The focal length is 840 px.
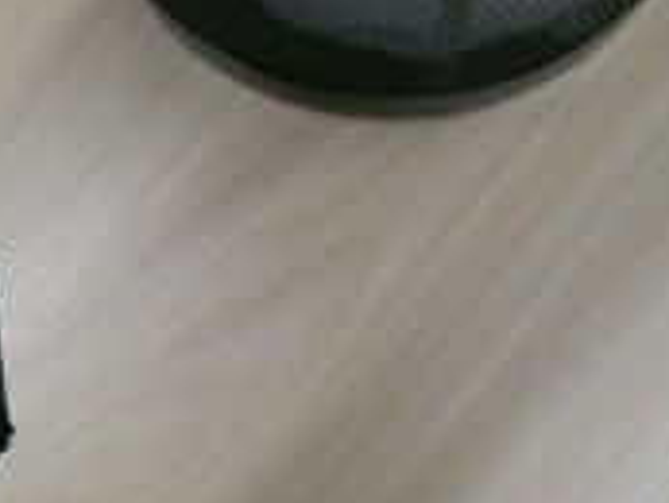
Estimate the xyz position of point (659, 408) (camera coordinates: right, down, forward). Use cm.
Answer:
(8.7, 4.3, 23.2)

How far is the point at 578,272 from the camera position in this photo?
24.4cm

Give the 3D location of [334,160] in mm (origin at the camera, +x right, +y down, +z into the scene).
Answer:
(-1, -27, 256)

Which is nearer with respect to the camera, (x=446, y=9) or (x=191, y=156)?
(x=446, y=9)

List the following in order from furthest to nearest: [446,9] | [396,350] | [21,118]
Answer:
[21,118] → [396,350] → [446,9]

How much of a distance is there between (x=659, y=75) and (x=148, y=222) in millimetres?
161

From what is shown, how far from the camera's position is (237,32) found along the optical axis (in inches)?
9.74

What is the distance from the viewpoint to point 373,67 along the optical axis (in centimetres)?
24.2

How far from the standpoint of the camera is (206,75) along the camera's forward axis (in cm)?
26.6

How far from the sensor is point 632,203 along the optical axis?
0.250m

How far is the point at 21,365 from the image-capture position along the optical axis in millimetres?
238

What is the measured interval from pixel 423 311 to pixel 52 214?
0.116m

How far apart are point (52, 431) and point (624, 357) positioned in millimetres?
161

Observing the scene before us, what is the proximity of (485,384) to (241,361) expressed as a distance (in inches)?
2.69

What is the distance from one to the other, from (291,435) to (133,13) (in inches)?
5.75

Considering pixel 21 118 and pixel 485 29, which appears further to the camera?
pixel 21 118

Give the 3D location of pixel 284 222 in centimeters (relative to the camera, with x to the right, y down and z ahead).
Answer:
(-1.5, -0.8, 25.0)

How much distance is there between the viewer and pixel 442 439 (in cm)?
23.0

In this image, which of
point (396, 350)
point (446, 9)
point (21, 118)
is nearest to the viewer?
point (446, 9)

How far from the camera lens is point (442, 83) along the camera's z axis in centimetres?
25.0

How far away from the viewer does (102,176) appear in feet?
0.839

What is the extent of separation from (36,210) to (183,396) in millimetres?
75
